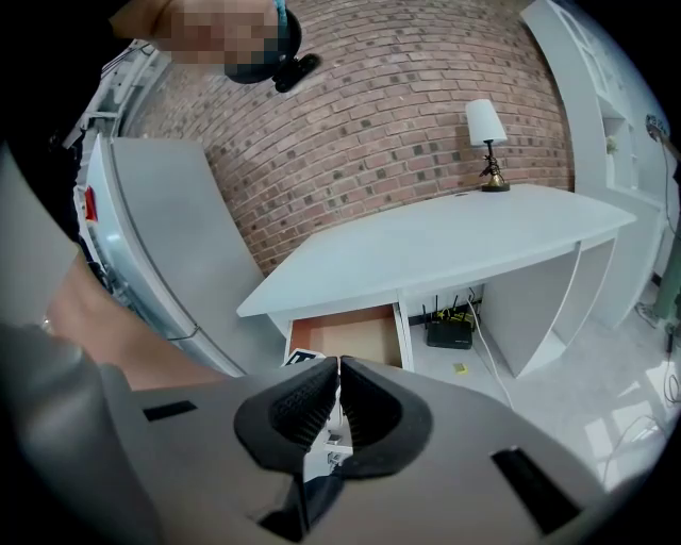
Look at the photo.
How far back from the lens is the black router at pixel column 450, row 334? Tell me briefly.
The depth is 30.9 inches.
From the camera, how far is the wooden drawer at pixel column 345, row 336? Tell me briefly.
The camera is 18.1 inches from the wooden drawer at pixel column 345, row 336.
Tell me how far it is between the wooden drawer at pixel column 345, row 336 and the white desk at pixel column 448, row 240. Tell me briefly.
About 15.0 inches.
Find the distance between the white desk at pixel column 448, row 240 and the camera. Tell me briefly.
The camera is 12.7 inches from the white desk at pixel column 448, row 240.
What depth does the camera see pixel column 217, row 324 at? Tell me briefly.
Somewhere near 21.8 inches.
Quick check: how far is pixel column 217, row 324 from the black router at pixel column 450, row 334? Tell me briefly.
It comes to 46.3 inches.
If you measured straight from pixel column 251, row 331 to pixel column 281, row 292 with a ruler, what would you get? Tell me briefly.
roughly 21.6 inches
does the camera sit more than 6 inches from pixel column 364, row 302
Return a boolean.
true
